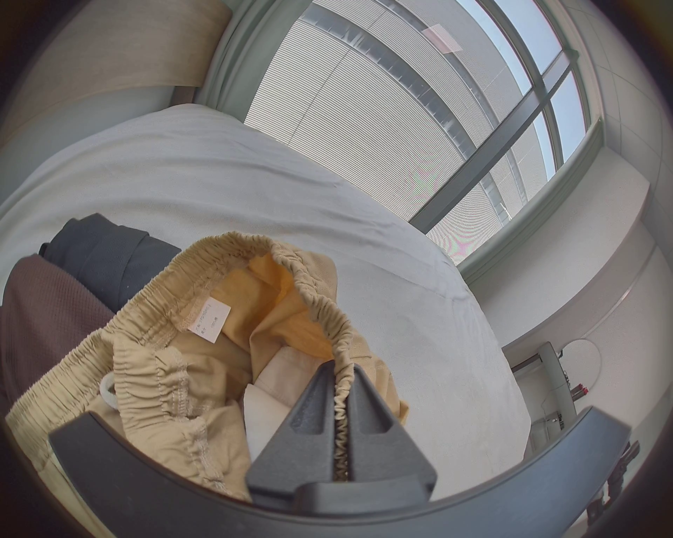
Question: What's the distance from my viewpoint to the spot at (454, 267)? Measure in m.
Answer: 1.279 meters

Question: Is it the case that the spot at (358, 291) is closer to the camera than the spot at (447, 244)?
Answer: Yep

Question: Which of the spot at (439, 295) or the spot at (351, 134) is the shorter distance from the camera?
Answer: The spot at (439, 295)

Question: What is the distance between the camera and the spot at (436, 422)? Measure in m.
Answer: 0.235 meters

